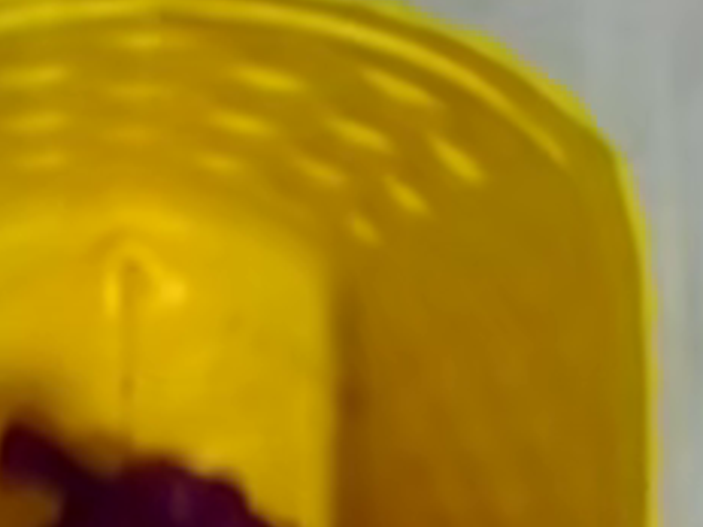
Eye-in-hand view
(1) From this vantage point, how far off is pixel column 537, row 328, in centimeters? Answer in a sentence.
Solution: In this image, the depth of pixel column 537, row 328 is roughly 25.7 cm.
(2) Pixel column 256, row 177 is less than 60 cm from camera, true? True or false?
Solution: true
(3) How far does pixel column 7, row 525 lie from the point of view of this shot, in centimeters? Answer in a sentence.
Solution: From the viewpoint of this photo, pixel column 7, row 525 is 29.2 cm away.
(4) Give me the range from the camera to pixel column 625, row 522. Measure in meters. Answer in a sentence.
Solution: Seen from the camera, pixel column 625, row 522 lies at a depth of 0.224 m.
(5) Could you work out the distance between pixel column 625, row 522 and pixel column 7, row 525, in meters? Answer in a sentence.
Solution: The vector from pixel column 625, row 522 to pixel column 7, row 525 has a length of 0.161 m.
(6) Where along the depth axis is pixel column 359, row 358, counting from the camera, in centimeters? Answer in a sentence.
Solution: The distance between the lens and pixel column 359, row 358 is 32.1 cm.
